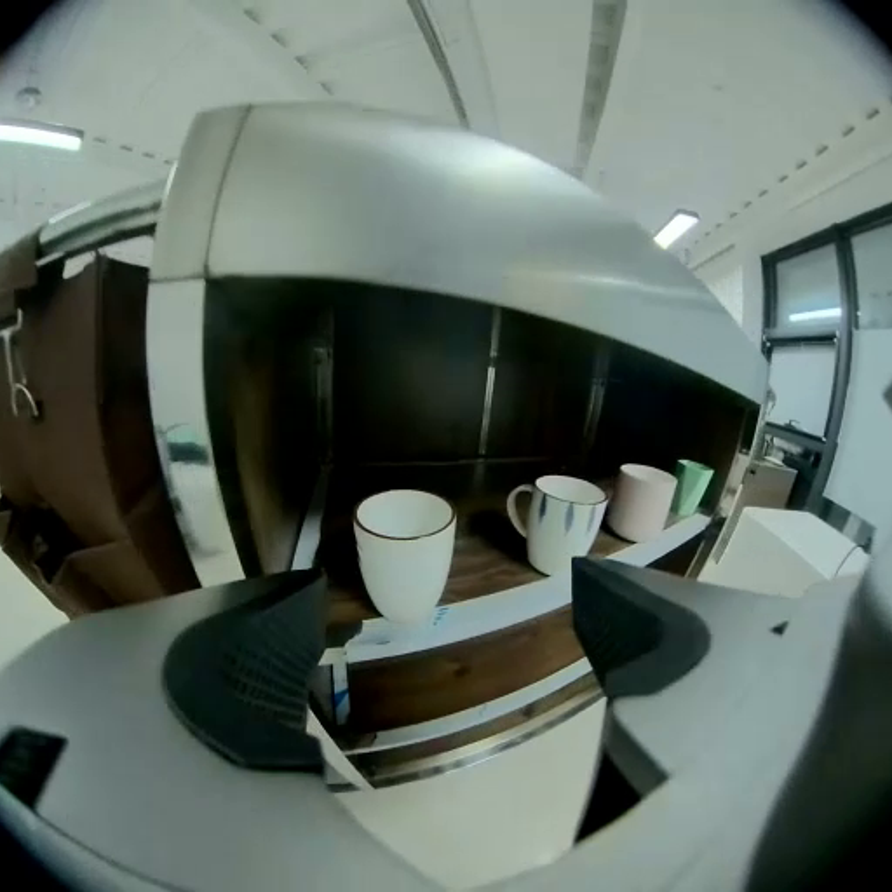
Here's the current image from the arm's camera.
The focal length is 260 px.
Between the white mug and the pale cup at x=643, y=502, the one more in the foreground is the white mug.
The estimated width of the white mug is 7.1 cm.
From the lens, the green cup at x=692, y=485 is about 37.5 cm away.
